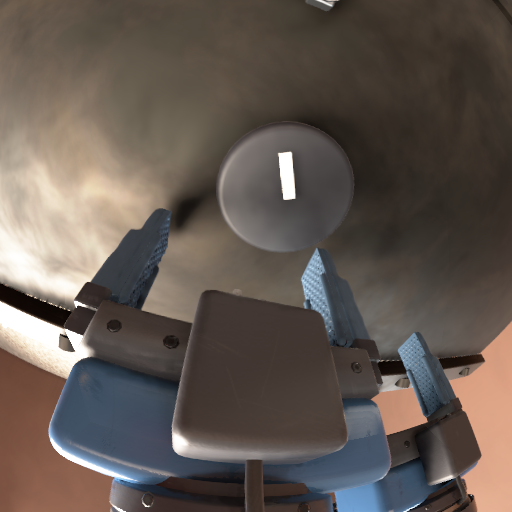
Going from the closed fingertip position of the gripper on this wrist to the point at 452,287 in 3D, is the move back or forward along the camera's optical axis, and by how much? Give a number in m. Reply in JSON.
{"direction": "forward", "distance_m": 0.055}

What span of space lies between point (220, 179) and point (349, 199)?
0.069 metres

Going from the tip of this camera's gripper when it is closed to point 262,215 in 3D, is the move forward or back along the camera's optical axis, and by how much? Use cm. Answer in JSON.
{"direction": "back", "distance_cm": 3.1}

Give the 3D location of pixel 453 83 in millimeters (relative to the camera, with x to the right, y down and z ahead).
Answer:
(134, -117, 97)

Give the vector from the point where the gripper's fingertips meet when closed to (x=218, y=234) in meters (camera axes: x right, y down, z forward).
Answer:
(-0.015, -0.008, 0.005)

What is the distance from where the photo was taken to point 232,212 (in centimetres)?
12.5

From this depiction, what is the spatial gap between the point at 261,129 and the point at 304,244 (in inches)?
2.68

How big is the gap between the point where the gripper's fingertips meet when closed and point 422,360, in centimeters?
17.9

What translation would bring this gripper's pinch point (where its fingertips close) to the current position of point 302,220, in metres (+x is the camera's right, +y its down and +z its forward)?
(0.035, -0.013, -0.028)

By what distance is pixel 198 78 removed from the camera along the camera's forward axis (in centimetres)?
10.4

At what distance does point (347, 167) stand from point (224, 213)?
0.068m

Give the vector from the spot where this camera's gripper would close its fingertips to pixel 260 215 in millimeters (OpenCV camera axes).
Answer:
(12, -15, -31)

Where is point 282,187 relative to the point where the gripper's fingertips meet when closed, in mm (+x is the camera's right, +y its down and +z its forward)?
(23, -27, -42)

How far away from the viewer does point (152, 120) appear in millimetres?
116

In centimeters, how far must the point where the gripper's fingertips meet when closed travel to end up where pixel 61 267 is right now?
16.6

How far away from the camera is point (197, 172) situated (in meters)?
0.137

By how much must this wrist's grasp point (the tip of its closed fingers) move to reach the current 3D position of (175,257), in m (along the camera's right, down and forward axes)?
(-0.049, 0.007, 0.014)

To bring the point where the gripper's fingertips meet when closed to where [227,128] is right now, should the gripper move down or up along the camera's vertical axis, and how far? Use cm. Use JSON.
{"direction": "up", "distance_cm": 6.4}

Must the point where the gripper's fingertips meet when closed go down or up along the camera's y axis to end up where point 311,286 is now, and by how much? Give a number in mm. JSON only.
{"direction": "down", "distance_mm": 25}

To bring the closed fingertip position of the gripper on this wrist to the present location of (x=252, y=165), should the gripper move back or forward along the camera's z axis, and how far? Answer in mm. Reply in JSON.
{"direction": "back", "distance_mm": 47}
